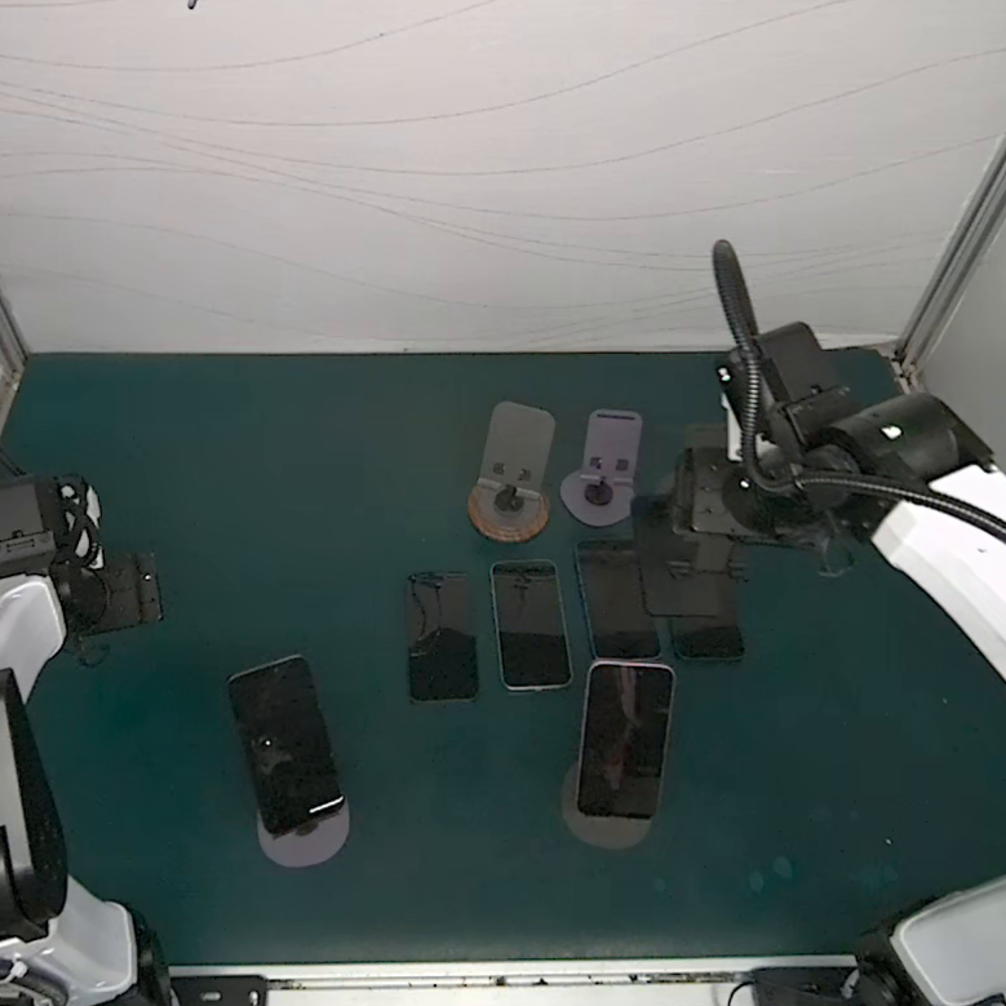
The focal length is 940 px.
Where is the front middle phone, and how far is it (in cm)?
(625, 725), 78.9 cm
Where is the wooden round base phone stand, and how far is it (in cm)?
(509, 501), 107.4 cm
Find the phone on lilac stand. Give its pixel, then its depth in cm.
(621, 617), 99.7 cm
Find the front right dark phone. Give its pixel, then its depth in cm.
(441, 636), 97.9 cm
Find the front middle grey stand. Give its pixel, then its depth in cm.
(598, 829), 85.6 cm
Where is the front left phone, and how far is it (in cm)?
(296, 770), 78.3 cm
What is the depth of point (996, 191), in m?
1.07
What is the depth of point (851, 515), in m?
0.54
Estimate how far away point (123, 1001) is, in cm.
63.9
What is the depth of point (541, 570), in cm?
102.9
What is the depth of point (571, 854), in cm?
84.8
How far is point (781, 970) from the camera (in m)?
0.81
